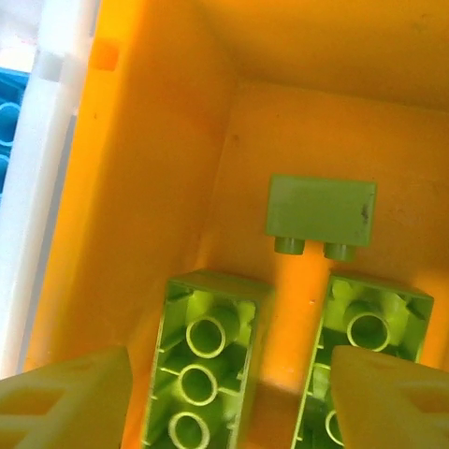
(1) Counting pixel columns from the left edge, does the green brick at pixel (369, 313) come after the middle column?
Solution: yes
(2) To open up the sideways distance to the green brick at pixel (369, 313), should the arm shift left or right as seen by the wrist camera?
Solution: left
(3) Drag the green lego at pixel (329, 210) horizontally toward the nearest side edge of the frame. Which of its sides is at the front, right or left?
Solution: right
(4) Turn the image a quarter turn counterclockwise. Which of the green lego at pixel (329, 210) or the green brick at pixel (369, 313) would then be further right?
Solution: the green brick
